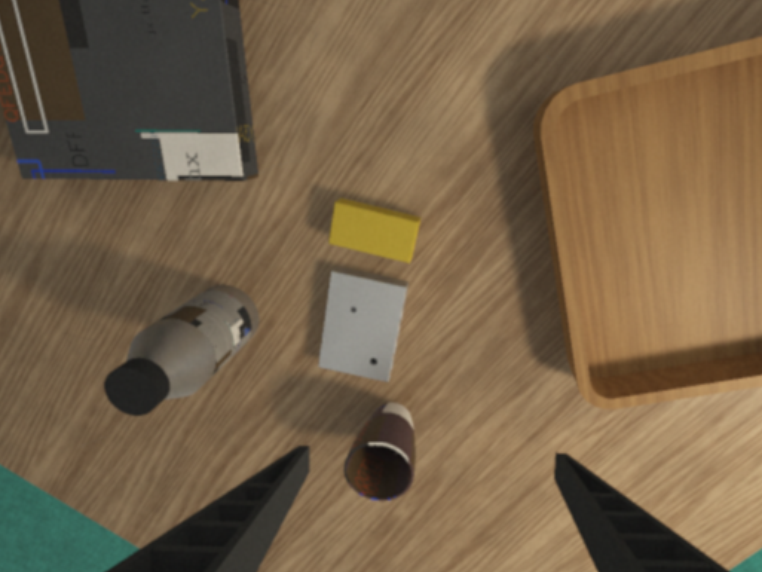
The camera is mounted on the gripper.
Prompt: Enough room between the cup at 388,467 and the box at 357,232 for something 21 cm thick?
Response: Nope.

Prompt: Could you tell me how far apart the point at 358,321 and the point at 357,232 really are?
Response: 7 cm.

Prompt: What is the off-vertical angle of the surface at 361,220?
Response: 90 degrees.

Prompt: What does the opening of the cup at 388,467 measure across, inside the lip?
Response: 5 cm.

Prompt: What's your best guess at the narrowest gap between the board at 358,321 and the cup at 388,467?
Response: 2 cm.

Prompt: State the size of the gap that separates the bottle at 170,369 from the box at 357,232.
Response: 8 cm.

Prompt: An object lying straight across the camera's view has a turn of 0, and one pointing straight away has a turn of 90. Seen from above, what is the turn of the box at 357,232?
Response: 11 degrees.

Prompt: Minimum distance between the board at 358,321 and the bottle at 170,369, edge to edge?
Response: 5 cm.

